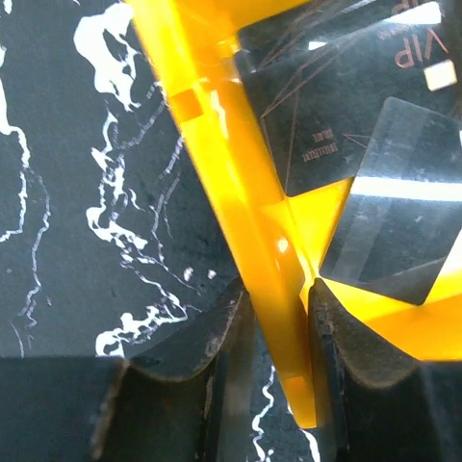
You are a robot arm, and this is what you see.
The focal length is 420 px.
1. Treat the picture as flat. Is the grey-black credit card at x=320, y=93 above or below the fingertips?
above
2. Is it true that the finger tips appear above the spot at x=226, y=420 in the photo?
yes
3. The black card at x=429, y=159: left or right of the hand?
right
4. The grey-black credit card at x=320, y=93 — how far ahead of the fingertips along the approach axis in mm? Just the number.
68
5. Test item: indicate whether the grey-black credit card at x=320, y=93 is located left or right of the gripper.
right
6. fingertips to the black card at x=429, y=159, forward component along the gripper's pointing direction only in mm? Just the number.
54
